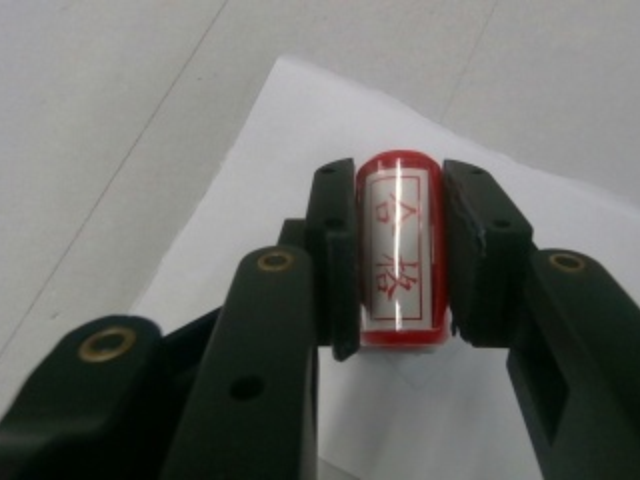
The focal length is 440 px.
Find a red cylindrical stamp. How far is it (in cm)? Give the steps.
Position in the image: (399, 179)
Edge pixels: (397, 150), (405, 344)
Size in the image = √((405 - 397)² + (344 - 150)²) = 194 px
Physical size ≈ 4.7 cm
Depth = focal length · physical size / size in the image = 440 · 4.7 / 194 = 10.7 cm
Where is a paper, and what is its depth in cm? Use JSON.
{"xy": [423, 421], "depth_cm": 12.5}
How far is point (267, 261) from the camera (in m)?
0.082
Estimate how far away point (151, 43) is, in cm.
15.6
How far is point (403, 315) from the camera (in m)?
0.099
